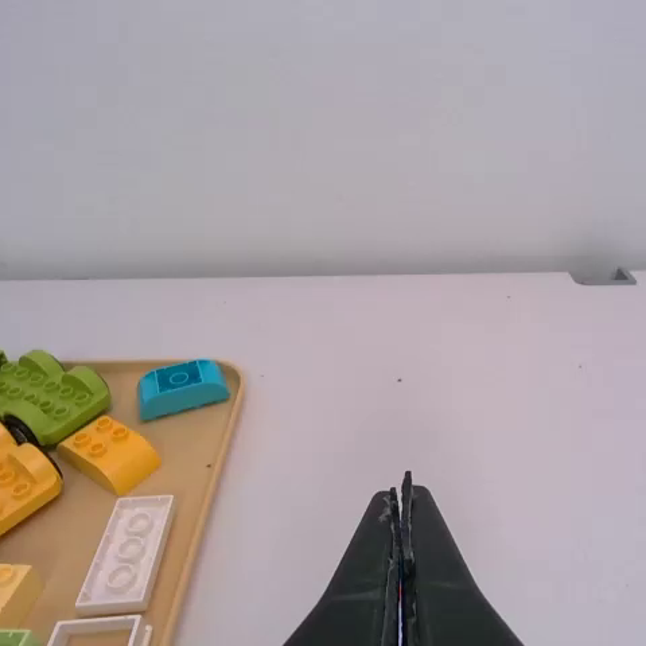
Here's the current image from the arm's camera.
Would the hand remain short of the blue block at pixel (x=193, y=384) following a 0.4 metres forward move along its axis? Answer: no
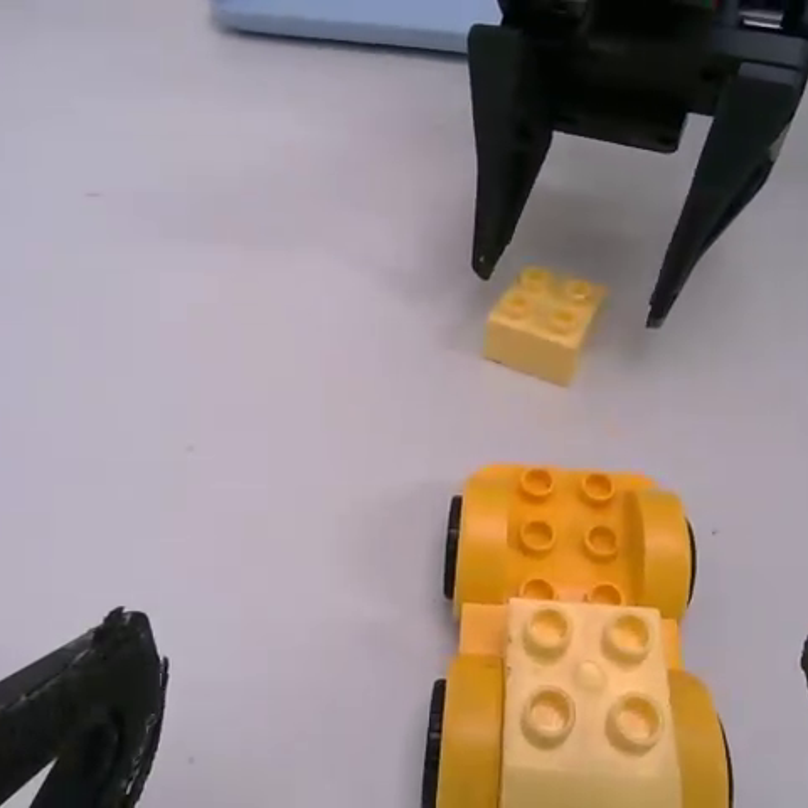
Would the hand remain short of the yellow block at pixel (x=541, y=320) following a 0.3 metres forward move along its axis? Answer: no
